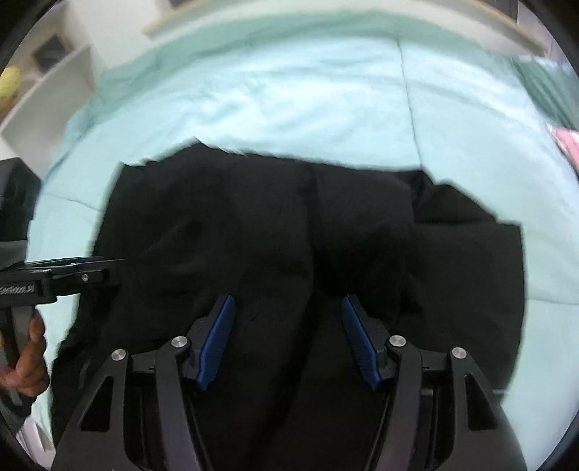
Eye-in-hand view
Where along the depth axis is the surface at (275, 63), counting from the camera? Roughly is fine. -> Approx. 34 cm
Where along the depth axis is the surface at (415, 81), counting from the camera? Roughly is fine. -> Approx. 26 cm
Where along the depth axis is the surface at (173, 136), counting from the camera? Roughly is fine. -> Approx. 29 cm
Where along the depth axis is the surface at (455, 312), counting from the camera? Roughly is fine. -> Approx. 12 cm
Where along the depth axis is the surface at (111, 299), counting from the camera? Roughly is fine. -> Approx. 14 cm
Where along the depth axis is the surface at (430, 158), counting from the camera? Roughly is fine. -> Approx. 20 cm
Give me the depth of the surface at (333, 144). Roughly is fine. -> Approx. 22 cm
